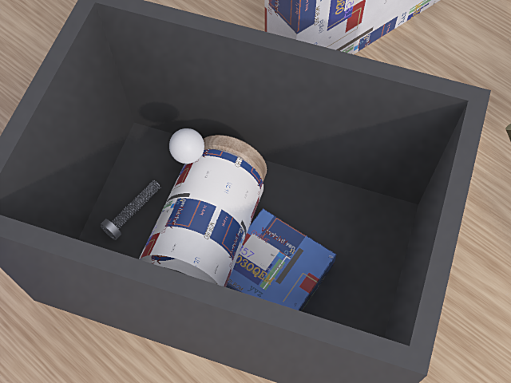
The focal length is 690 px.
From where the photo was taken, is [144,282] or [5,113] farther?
[5,113]

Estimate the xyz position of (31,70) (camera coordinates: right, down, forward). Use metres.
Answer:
(-0.222, -0.120, 0.685)

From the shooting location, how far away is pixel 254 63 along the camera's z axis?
1.658 feet

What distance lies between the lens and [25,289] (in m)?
0.550

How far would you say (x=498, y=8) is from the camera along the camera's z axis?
0.712 m

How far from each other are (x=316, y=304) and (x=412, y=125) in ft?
0.557

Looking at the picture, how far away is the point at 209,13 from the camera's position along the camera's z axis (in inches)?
28.10

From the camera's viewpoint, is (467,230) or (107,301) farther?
(467,230)

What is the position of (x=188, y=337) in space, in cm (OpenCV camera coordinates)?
(-5.0, 10.8, 50.9)

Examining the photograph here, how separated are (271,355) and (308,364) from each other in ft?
0.092

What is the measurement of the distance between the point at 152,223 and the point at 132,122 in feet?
0.345

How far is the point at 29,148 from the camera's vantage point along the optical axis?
0.470m

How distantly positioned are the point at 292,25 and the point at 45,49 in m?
0.267

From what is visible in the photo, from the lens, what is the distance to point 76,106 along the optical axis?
1.715 ft

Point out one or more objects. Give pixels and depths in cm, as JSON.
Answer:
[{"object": "jar", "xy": [209, 211], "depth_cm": 51.9}, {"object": "bolt", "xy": [128, 211], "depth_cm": 60.0}]

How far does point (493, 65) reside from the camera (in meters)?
0.681

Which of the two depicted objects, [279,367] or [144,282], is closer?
[144,282]

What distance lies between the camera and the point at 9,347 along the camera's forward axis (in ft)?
1.853
